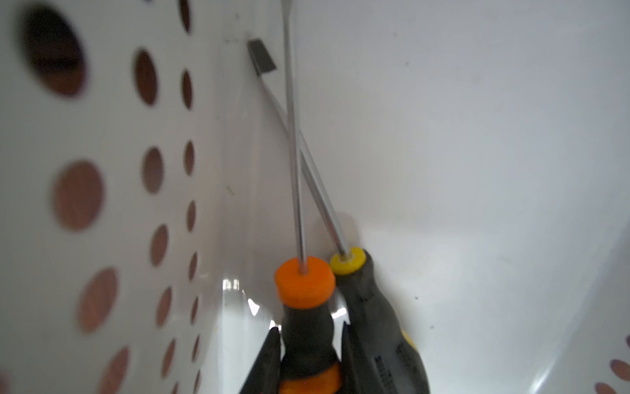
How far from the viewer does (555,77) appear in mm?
84

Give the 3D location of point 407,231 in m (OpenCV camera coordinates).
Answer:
(0.039, 0.014, 0.098)

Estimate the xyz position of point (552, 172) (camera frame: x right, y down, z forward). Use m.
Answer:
(0.098, -0.009, 0.095)

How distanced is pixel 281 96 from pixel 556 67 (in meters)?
0.098

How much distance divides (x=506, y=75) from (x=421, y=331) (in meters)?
0.110

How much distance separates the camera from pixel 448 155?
0.089 meters

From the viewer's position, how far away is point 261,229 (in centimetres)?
9.0

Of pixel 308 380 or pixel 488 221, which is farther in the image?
pixel 488 221

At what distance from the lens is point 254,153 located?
0.266 feet

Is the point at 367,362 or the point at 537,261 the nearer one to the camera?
the point at 367,362

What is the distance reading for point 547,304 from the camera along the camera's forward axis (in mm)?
117

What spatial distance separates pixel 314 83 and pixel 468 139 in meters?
0.061

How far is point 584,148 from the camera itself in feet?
0.307

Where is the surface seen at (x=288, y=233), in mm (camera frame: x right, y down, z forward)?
(-11, 14, 91)

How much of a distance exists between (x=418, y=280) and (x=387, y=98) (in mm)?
76

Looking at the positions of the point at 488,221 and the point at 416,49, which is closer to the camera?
the point at 416,49

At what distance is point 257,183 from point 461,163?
0.079m

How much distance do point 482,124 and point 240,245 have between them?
0.102m

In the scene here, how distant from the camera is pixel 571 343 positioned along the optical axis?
0.388 feet

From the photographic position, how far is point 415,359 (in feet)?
0.277

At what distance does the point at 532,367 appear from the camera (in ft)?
0.428
